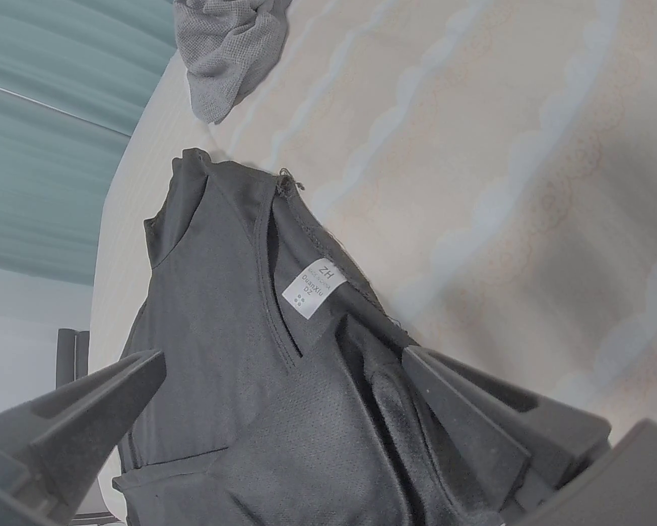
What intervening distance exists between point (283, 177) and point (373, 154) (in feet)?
0.21

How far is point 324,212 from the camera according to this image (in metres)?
0.16

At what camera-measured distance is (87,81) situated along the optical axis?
0.80 meters

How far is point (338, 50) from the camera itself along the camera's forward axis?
0.17 metres

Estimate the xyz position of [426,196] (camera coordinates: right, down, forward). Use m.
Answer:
(0.049, -0.031, 0.125)

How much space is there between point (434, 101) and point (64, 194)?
220.4cm

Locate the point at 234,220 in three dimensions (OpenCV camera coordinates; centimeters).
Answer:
(-7.9, -3.5, 20.7)

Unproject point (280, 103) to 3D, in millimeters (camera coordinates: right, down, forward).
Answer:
(-39, -143, 205)

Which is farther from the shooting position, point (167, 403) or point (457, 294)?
point (167, 403)

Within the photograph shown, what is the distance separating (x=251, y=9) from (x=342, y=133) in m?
0.20

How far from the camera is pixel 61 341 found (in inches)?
55.40

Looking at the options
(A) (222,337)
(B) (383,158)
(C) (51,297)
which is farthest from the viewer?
(C) (51,297)

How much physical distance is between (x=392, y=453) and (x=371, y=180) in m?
0.13

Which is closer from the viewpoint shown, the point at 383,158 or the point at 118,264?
the point at 383,158

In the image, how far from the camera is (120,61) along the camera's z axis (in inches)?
32.62

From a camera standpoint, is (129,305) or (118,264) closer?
(129,305)

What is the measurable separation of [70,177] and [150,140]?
4.575 ft

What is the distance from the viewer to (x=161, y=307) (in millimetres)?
275

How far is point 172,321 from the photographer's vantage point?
0.25 m

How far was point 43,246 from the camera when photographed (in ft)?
4.55

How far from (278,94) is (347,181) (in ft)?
0.44

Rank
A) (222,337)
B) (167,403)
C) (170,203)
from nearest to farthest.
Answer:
(222,337), (167,403), (170,203)

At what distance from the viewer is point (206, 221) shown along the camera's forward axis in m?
0.24
